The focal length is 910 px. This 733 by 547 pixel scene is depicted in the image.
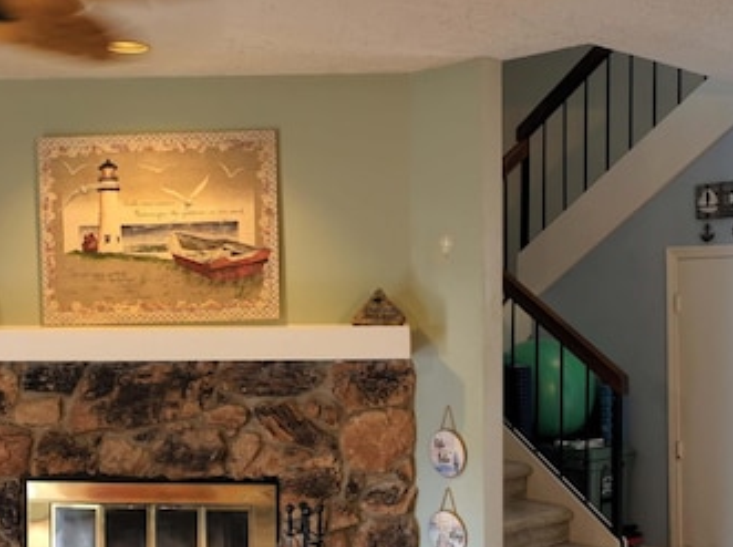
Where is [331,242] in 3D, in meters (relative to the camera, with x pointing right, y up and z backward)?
(-0.15, 0.12, -3.62)

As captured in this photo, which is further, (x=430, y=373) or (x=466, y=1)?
(x=430, y=373)

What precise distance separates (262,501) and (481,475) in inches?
34.3

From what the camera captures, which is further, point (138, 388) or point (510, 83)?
point (510, 83)

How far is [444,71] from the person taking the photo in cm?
356

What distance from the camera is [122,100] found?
3.62 m

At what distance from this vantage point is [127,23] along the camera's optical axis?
2.92 meters

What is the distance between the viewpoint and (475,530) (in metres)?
3.42

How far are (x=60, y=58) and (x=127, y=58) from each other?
0.80 ft

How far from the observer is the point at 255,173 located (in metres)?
3.59

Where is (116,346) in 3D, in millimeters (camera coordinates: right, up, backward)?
(-937, -273, -3337)

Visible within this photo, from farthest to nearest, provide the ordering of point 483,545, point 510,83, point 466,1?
point 510,83, point 483,545, point 466,1

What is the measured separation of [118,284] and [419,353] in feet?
4.03

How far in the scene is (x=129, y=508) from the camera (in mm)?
3588

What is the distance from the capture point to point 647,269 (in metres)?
4.78

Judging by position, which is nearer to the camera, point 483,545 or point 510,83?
point 483,545

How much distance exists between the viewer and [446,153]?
140 inches

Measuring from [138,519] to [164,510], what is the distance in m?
0.11

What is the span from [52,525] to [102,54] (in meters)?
1.87

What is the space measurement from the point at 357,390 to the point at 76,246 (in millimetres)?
1260

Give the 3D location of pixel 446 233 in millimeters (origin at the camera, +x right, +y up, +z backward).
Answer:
(304, 153, -3543)

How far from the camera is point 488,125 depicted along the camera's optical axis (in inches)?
136

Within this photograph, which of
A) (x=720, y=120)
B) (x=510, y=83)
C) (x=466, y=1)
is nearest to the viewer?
(x=466, y=1)
